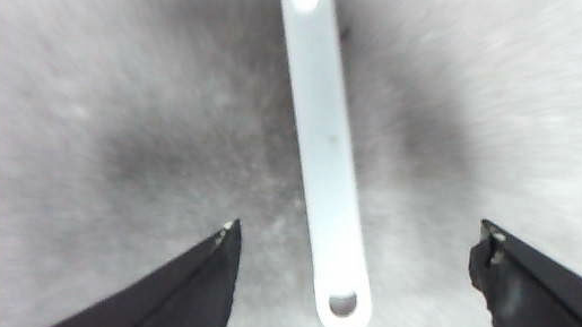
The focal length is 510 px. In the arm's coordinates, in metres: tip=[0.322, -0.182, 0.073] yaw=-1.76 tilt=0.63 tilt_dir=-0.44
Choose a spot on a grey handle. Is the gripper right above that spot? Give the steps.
Grey handle: pixel (323, 122)
Going straight down, the gripper lands at: (332, 247)
Error right in the picture ≈ -0.005 m
Error up in the picture ≈ 0.046 m
Picture right, in the arm's axes = (cos(yaw), sin(yaw)) = (cos(-1.76), sin(-1.76)) = (-0.188, -0.982)
Picture up, in the arm's axes = (-sin(yaw), cos(yaw)) = (0.982, -0.188)
Move = error right · picture right + error up · picture up = -0.005 · (-0.188, -0.982) + 0.046 · (0.982, -0.188) = (0.046, -0.004) m
Goal = tip + move = (0.322, -0.182) + (0.046, -0.004) = (0.368, -0.186) m
Distance to move = √(0.046² + (-0.004)²) = 0.046 m
Lined up (within 0.02 m)? 0.046 ≥ 0.02, so no
